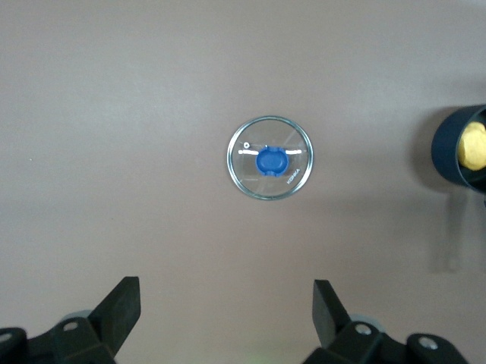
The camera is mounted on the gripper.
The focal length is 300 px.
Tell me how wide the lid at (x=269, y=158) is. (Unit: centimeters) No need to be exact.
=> I'd put it at 17 cm.
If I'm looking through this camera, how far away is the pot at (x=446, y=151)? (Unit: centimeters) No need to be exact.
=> It's roughly 54 cm from the lens.
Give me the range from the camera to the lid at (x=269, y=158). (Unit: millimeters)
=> Its depth is about 555 mm.
